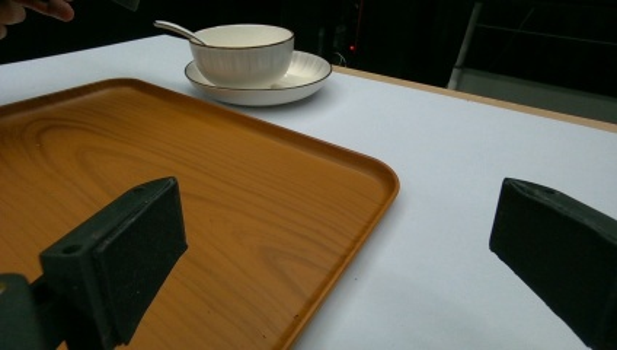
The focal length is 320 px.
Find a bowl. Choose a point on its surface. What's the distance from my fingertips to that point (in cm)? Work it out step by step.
Where the fingertips would meet: at (333, 193), depth ≈ 11.2 cm
Bowl: at (243, 59), depth ≈ 31.4 cm
Forward = object depth − fingertip depth = 31.4 − 11.2 = 20.2 cm
Right of the fingertips ≈ -7.3 cm
Down from the fingertips ≈ -12.1 cm
Straight-line distance = √(forward² + right² + down²) = √(20.2² + (-7.3)² + (-12.1)²) = 24.7 cm
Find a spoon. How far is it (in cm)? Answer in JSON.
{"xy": [186, 32], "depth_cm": 34.8}
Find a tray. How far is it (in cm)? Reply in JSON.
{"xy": [288, 197], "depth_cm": 22.7}
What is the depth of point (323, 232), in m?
0.199
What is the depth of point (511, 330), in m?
0.154
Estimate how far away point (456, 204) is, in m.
0.231
